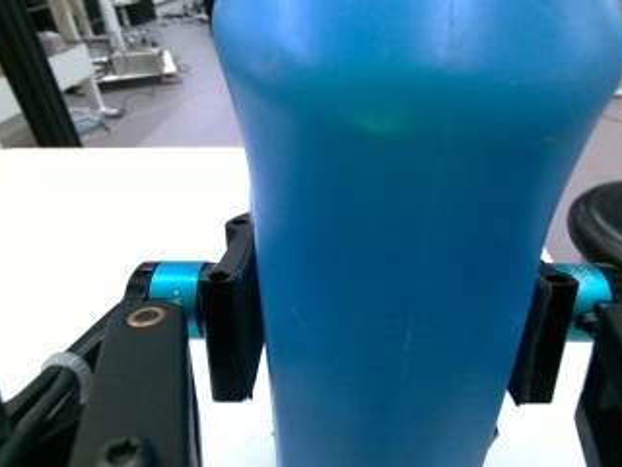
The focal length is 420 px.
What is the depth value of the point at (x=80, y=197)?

40.3 centimetres

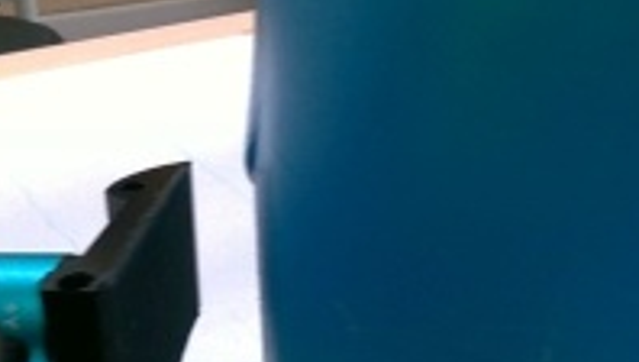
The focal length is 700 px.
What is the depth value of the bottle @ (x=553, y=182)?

5.8 centimetres

